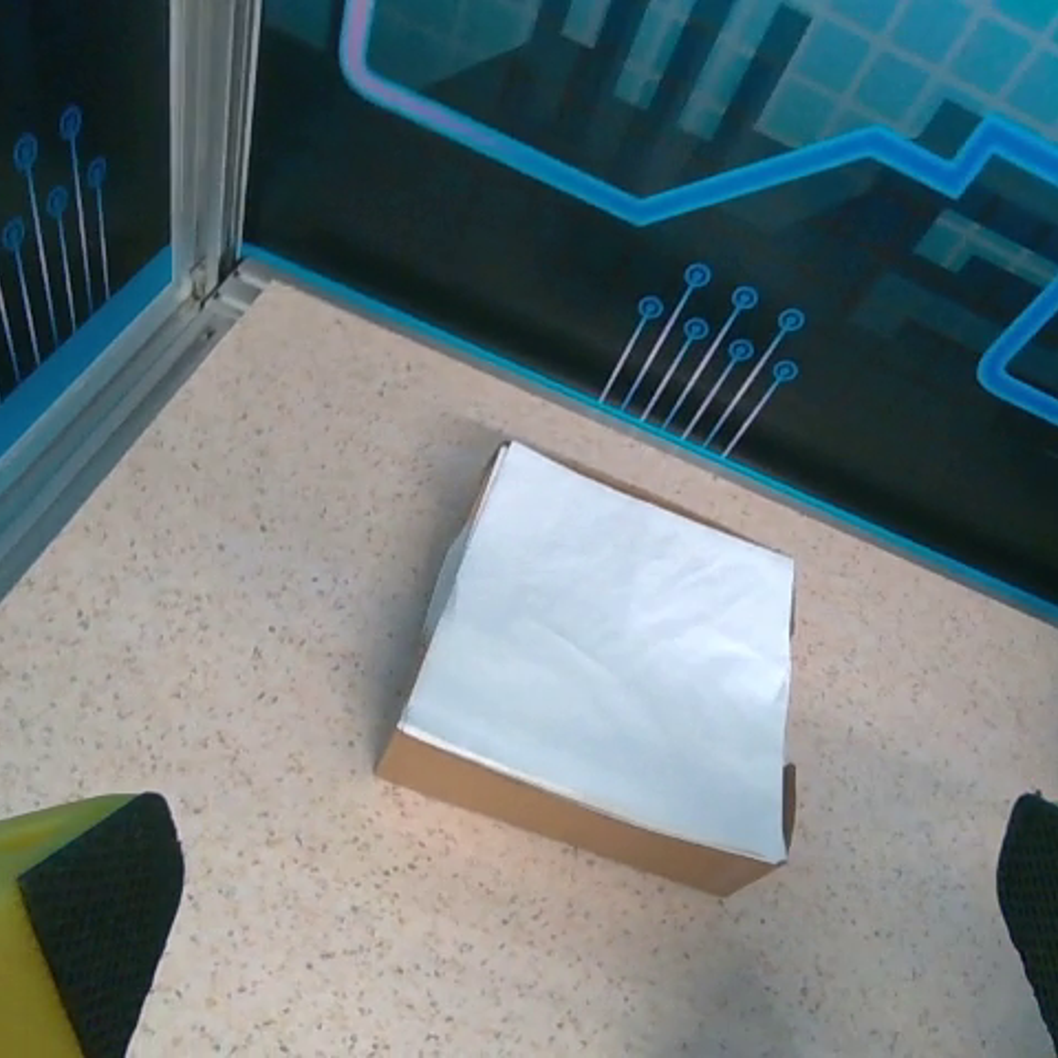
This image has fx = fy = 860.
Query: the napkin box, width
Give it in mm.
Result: 209 millimeters.
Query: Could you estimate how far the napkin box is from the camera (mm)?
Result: 460 millimeters.
